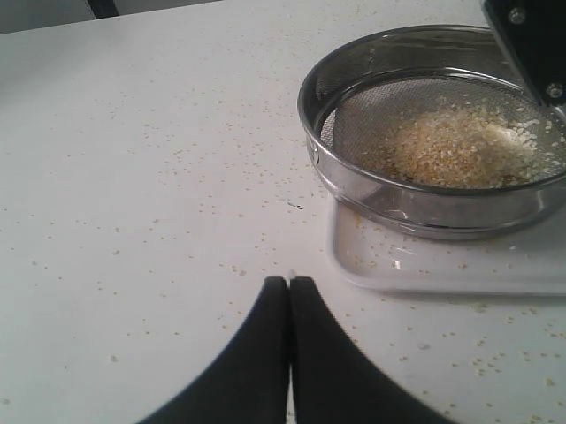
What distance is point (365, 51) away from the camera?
0.37m

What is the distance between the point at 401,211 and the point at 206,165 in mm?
182

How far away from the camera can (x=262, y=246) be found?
30.3 centimetres

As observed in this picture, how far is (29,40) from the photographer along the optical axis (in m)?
0.66

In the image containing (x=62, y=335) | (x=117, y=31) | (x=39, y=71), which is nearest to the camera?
(x=62, y=335)

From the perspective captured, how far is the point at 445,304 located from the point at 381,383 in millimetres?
203

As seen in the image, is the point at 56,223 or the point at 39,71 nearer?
the point at 56,223

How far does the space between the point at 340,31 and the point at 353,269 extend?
0.34 m

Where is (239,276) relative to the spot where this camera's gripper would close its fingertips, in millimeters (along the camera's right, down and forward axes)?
(-30, 24, 169)

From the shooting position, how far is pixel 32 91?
21.13 inches

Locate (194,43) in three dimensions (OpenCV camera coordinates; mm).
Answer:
(-113, -191, 563)

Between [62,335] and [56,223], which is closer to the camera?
[62,335]

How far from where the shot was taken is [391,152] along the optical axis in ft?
1.06

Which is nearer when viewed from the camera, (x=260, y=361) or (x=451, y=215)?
(x=260, y=361)

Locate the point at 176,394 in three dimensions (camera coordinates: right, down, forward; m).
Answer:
(-0.057, 0.110, 0.239)

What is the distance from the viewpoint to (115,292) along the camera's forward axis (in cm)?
29.4

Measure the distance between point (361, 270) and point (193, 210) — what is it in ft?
0.46

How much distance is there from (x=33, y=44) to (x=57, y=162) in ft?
1.08

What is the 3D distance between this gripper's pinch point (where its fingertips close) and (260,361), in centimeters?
4.4

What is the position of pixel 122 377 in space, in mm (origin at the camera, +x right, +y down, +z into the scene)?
(-91, 105, 250)

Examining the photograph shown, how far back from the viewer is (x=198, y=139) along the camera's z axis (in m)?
0.41

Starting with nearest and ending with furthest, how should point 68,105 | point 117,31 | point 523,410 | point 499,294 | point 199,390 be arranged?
point 199,390 < point 523,410 < point 499,294 < point 68,105 < point 117,31

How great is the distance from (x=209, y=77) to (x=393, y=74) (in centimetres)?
21.0

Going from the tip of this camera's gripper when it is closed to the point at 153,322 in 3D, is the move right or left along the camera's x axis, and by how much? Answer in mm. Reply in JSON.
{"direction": "left", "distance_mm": 82}

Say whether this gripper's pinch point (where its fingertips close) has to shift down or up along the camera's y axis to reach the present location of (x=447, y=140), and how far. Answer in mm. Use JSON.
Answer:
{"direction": "up", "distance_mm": 69}

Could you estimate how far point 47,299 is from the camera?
0.981 ft

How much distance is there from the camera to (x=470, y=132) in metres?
0.32
